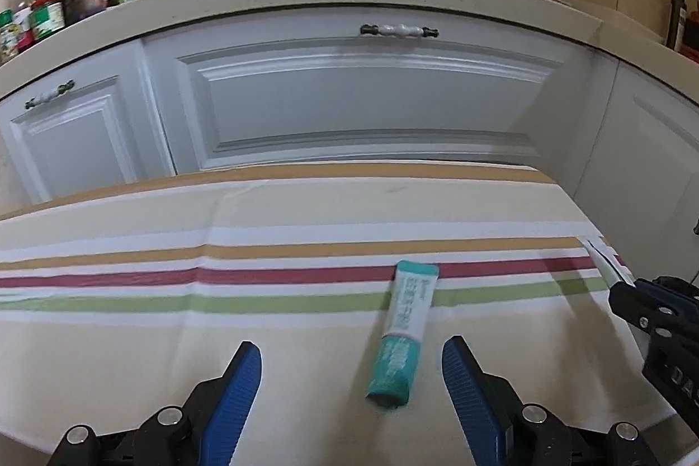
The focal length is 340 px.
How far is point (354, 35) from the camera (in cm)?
43.0
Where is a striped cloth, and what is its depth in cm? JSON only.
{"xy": [93, 308], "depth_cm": 16.5}
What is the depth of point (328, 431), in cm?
12.7
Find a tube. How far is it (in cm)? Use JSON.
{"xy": [416, 280], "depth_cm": 18.2}
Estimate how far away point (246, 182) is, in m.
0.255
